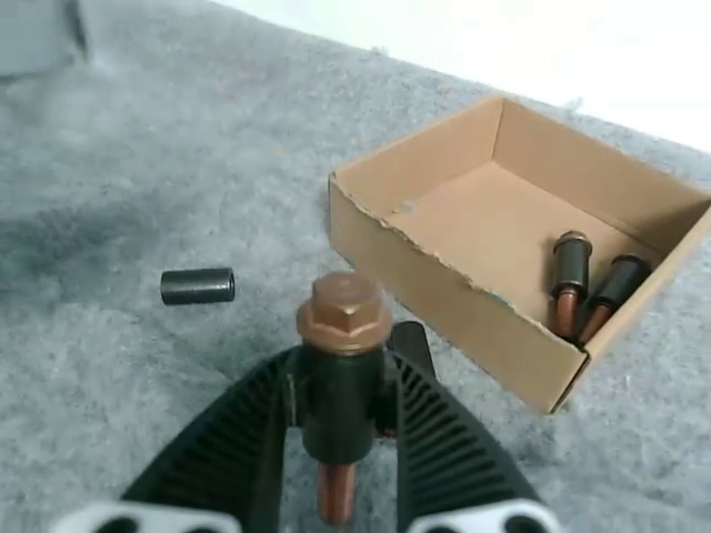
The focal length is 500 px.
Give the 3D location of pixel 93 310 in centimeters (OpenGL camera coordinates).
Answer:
(-14.7, -2.3, -26.7)

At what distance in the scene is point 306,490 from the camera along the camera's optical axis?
208 mm

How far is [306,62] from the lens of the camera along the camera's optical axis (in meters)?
0.550

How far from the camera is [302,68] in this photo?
54.1 centimetres

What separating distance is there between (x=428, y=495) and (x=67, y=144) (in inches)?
16.26

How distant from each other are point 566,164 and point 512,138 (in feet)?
0.145

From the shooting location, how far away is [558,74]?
1.384ft

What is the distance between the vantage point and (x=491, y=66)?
45.4 centimetres

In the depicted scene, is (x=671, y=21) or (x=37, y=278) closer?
(x=37, y=278)

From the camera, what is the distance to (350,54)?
1.883 feet

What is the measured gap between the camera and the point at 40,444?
0.693ft

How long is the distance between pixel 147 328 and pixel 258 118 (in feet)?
0.829

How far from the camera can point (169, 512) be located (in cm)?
7.3

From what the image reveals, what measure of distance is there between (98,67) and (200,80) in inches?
4.06

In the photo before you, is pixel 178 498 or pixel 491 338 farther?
pixel 491 338

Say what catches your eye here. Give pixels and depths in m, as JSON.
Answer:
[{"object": "seated bolt", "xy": [342, 313], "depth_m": 0.106}]

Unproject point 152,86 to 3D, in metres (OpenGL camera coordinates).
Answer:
(-0.208, 0.173, -0.481)

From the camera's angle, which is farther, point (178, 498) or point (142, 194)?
point (142, 194)
